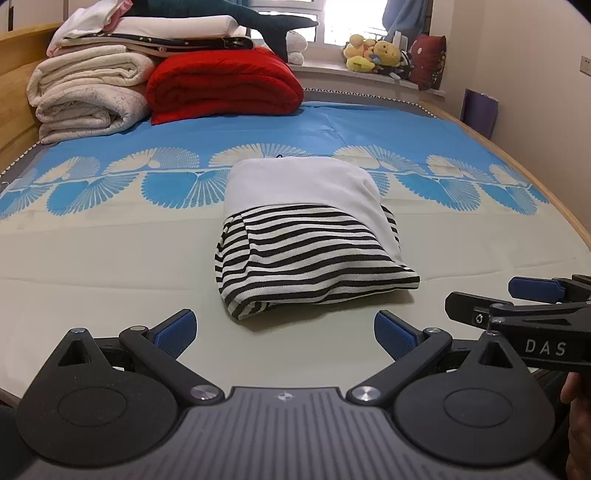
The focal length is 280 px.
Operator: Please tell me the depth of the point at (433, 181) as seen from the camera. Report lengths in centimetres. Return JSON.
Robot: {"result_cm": 63.5}
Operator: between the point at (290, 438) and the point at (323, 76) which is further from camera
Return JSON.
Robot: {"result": "point at (323, 76)"}
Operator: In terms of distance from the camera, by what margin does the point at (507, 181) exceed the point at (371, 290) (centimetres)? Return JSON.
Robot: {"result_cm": 38.0}
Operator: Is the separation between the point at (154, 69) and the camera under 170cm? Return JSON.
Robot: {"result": true}
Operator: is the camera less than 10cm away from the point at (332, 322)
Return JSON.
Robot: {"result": false}
